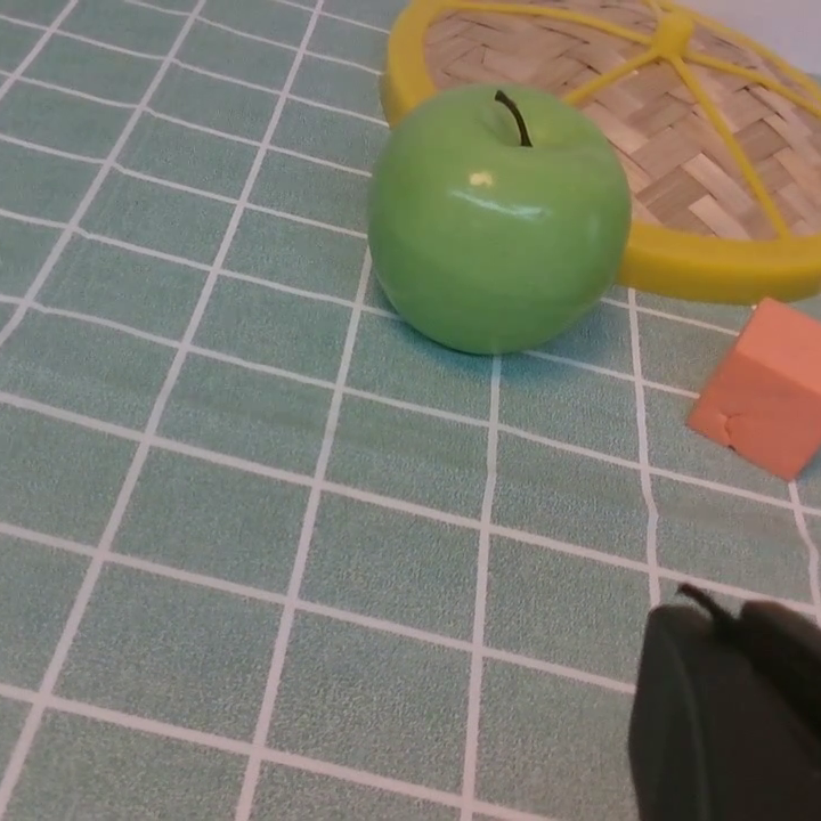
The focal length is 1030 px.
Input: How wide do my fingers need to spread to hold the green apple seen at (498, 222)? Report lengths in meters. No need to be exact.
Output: 0.08 m
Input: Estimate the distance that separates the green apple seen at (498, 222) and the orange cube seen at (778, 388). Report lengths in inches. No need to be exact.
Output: 4 in
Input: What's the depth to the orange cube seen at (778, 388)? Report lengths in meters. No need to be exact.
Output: 0.31 m
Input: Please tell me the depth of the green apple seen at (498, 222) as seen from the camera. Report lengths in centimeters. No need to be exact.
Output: 29 cm
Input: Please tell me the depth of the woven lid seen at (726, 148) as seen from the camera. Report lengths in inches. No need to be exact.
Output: 16 in
